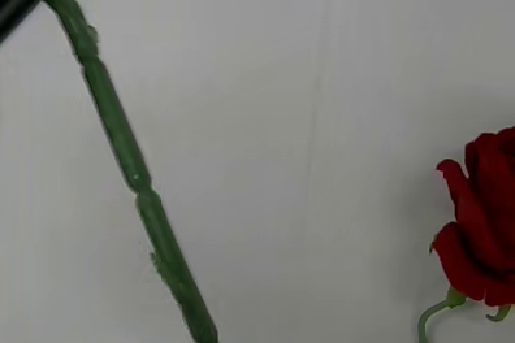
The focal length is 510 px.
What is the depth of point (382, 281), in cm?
33.6
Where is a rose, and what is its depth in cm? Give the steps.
Location: (481, 248)
Endpoints: (473, 140), (473, 299)
Span in pixels = 299 - 140 = 159 px
Physical span ~ 7.8 cm
Distance from the camera = focal length * physical span / span in pixels = 510 * 7.8 / 159 = 25.0 cm
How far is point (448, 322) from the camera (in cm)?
31.1
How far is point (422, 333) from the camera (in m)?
0.319
